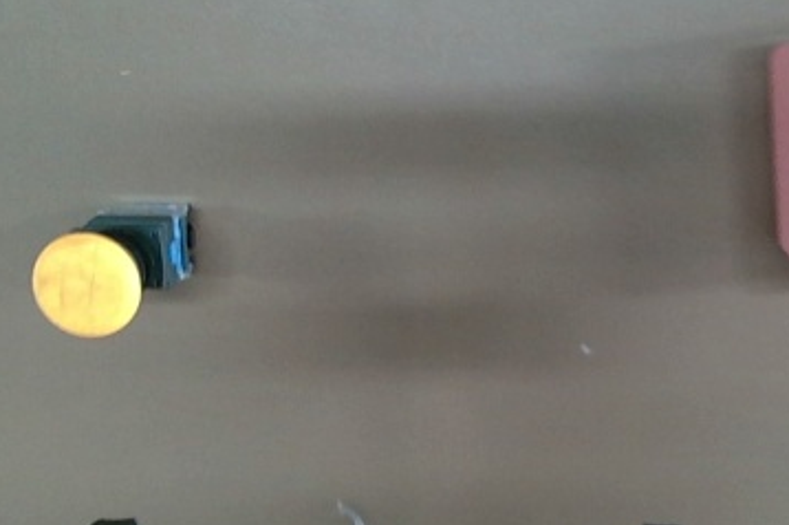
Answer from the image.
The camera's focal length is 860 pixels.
For grasp planning: is the width of the yellow button more than 6.2cm?
Options: Yes | No
No
To be horizontally centred in the wrist-camera photo, does the yellow button need to move right or left?
Options: right | left
right
